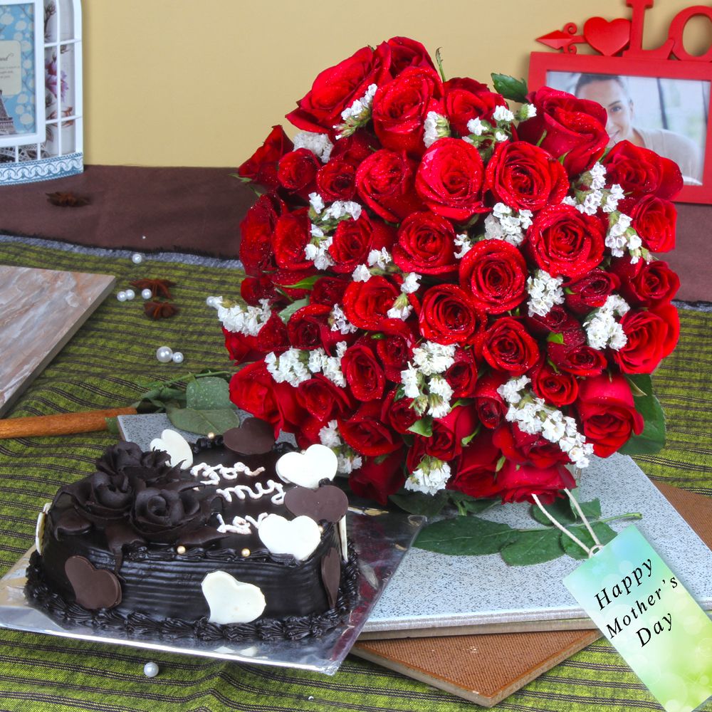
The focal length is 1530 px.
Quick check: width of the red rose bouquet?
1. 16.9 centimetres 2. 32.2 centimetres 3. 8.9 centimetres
2

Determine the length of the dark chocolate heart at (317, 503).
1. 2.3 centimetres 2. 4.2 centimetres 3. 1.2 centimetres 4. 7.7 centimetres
2

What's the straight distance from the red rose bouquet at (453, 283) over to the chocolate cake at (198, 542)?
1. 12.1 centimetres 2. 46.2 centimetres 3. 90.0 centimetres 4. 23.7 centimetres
4

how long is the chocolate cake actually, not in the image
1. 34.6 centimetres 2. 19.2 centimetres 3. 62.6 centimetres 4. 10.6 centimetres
2

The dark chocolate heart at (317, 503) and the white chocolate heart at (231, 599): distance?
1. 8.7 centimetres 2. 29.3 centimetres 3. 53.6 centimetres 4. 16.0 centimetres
1

